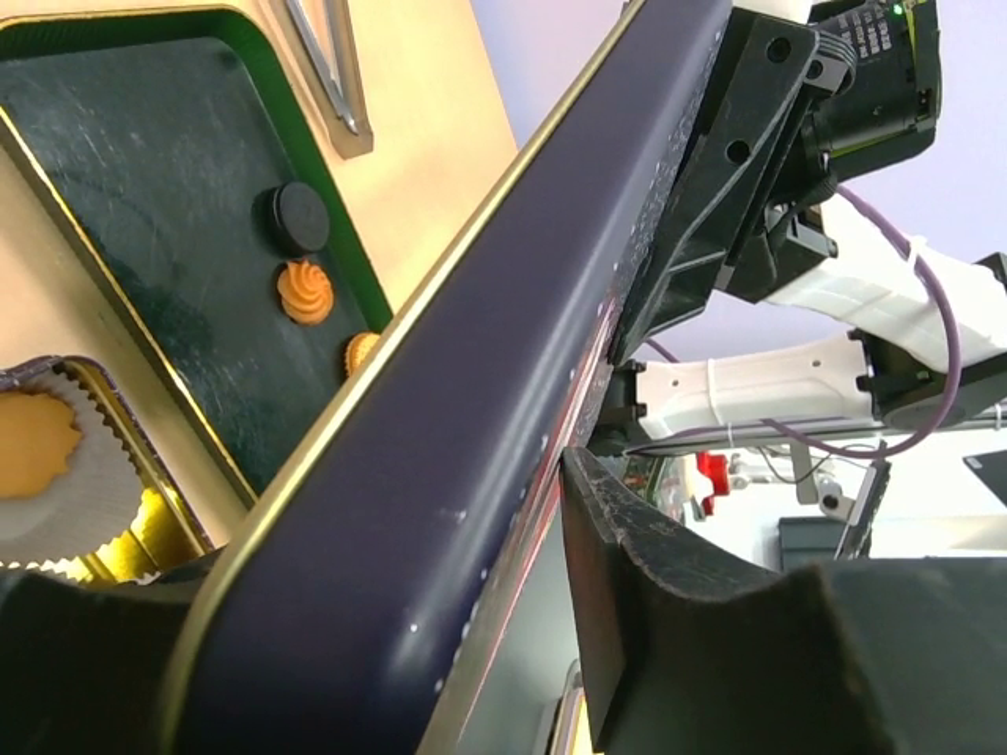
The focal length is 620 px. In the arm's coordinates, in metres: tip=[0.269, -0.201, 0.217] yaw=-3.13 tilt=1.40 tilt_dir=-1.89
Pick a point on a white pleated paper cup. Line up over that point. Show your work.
White pleated paper cup: at (88, 504)
Spot straight below the gripper: (55, 500)
Gap right in the picture ≈ 0.011 m
Gap up in the picture ≈ 0.000 m
Picture right, in the arm's axes = (cos(yaw), sin(yaw)) = (cos(-3.13), sin(-3.13)) = (-1.000, -0.012)
Picture up, in the arm's axes = (-sin(yaw), cos(yaw)) = (0.012, -1.000)
Move = gap right * picture right + gap up * picture up = 0.011 * (-1.000, -0.012) + 0.000 * (0.012, -1.000) = (-0.011, 0.000) m
New position = tip + move = (0.269, -0.201) + (-0.011, 0.000) = (0.258, -0.201) m
Length of the move = sqrt((-0.011)^2 + 0.000^2) = 0.011 m
Lined up before moving (within 0.02 m)? 0.011 < 0.02, so yes
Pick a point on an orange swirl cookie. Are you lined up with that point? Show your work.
Orange swirl cookie: at (306, 287)
Spot straight below the gripper: (55, 500)
Gap right in the picture ≈ 0.119 m
Gap up in the picture ≈ 0.145 m
Picture right, in the arm's axes = (cos(yaw), sin(yaw)) = (cos(-3.13), sin(-3.13)) = (-1.000, -0.012)
Picture up, in the arm's axes = (-sin(yaw), cos(yaw)) = (0.012, -1.000)
Move = gap right * picture right + gap up * picture up = 0.119 * (-1.000, -0.012) + 0.145 * (0.012, -1.000) = (-0.117, -0.146) m
New position = tip + move = (0.269, -0.201) + (-0.117, -0.146) = (0.152, -0.347) m
Length of the move = sqrt((-0.117)^2 + (-0.146)^2) = 0.187 m
Lined up (within 0.02 m)? 0.187 >= 0.02, so no
